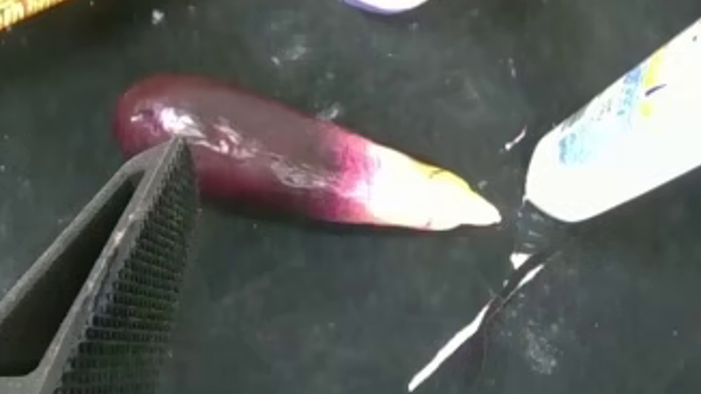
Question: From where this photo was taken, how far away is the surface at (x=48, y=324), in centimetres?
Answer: 8.7 centimetres

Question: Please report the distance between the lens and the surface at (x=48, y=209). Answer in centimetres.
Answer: 28.4 centimetres

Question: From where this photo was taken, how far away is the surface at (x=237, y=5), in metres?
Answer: 0.332 metres

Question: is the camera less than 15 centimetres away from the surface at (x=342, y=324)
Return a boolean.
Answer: false

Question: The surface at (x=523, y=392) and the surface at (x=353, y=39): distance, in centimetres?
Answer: 18.5 centimetres

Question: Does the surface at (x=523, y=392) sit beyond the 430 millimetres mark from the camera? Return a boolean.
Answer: false

